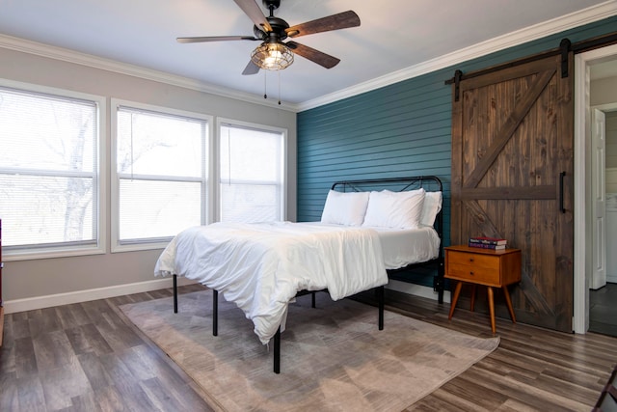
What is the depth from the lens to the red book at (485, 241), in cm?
306.0
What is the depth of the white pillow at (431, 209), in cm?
369.9
